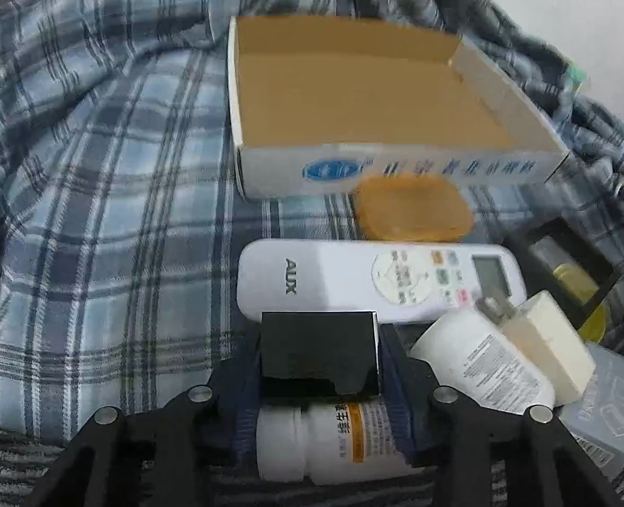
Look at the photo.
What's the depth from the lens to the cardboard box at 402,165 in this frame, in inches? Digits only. 6.7
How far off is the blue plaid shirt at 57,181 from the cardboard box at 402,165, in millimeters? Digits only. 198
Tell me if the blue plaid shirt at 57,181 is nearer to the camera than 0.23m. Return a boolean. true
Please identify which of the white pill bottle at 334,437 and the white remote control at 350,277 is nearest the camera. white pill bottle
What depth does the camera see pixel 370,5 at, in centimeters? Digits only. 23.9
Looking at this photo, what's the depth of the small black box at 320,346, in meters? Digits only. 0.107
